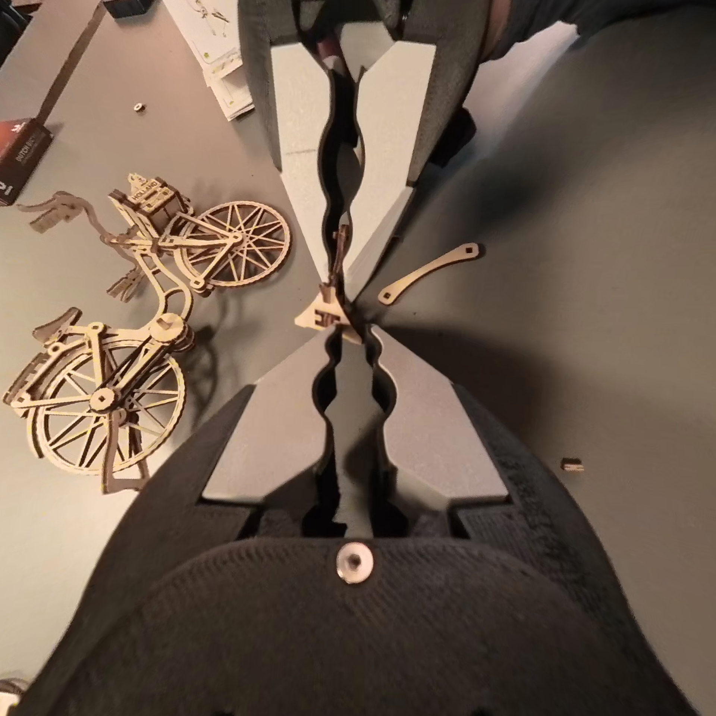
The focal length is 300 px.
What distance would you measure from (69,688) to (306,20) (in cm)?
17.7

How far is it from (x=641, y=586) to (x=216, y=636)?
0.137m

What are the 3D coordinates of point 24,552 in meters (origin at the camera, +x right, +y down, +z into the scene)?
(-0.187, 0.109, 0.168)

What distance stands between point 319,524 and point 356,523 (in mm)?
17

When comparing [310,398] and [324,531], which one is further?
[324,531]

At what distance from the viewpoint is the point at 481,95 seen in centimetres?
18.6

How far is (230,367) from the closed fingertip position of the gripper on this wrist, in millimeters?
79

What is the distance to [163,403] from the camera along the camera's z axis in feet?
0.485

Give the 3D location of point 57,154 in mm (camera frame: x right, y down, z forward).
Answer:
(-298, -202, 299)

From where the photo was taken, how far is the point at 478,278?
5.96 inches

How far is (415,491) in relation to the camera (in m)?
0.068

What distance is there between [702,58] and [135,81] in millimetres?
449

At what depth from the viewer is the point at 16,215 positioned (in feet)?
0.930

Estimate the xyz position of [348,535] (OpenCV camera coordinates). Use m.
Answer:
(-0.004, 0.077, 0.131)

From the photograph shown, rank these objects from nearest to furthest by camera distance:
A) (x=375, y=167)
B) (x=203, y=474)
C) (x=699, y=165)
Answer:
(x=203, y=474) → (x=375, y=167) → (x=699, y=165)

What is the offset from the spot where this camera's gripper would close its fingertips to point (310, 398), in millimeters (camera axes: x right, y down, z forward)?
(-14, 27, -62)

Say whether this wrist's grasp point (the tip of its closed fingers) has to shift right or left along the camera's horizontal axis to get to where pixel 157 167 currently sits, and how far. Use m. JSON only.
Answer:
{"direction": "left", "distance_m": 0.167}

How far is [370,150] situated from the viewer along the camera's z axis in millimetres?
117

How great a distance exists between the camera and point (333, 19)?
0.111 m

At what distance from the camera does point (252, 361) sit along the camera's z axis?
0.558 feet

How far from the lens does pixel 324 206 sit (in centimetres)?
13.4

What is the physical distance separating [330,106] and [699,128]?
17.9 centimetres

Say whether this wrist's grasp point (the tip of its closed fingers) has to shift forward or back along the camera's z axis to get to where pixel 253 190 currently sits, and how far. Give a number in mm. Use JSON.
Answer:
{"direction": "forward", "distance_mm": 60}

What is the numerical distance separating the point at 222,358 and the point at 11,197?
31.9 centimetres

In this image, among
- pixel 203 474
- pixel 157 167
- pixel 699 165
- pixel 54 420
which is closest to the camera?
pixel 203 474

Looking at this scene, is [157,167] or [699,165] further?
[157,167]
